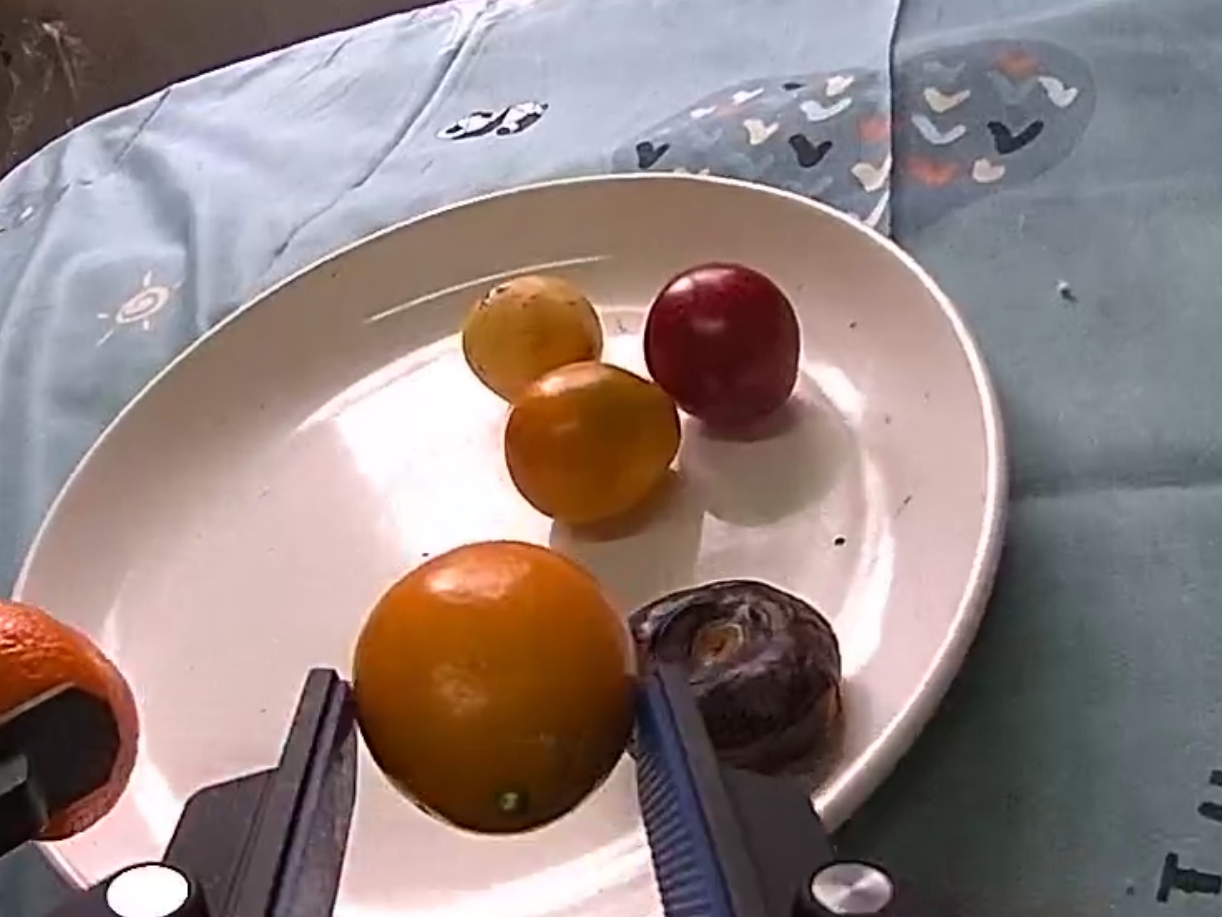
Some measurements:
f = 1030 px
If a cover slid in from the right edge of the image, would the smoother orange at (495, 683) be hidden before or after the dark wrinkled fruit at (744, 671)? -> After.
If the camera were centred on the dark wrinkled fruit at (744, 671) and should pan to centre the yellow fruit at (528, 331), which pan direction would be an error, left or right? -> Right.
Once the picture is given a quarter turn to the right, is the yellow fruit at (528, 331) positioned lower or higher than the red plum-like fruit at (723, 348)? -> Higher.
In a mirrored copy of this image, which would be further right, the smoother orange at (495, 683) or the red plum-like fruit at (723, 348)? -> The smoother orange.
Suppose the smoother orange at (495, 683) and the red plum-like fruit at (723, 348) were shifted, keeping their distances from the camera, so it looked straight through both. Which would be at the back, the smoother orange at (495, 683) or the red plum-like fruit at (723, 348)? -> The red plum-like fruit.
